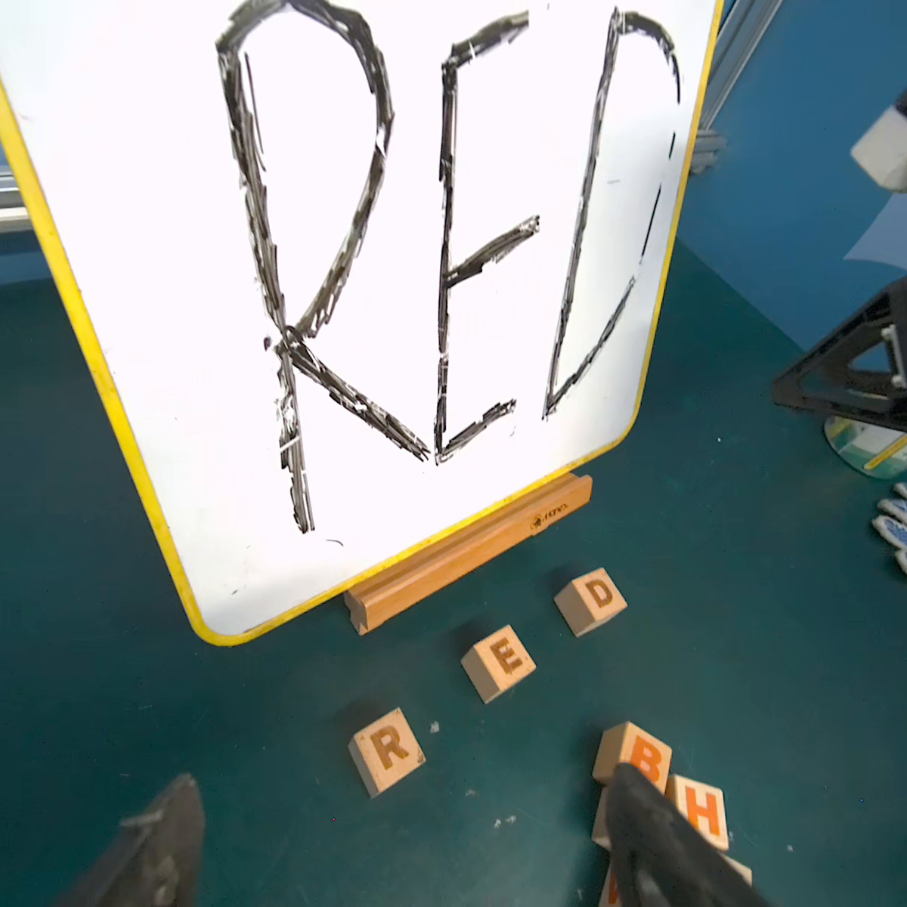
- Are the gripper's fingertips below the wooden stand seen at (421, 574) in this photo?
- yes
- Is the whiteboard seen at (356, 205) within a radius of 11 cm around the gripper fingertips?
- no
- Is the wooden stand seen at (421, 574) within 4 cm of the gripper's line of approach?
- no
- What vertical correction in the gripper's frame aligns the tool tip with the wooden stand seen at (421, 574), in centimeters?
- down by 9 cm
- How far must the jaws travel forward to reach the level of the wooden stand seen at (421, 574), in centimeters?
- 17 cm
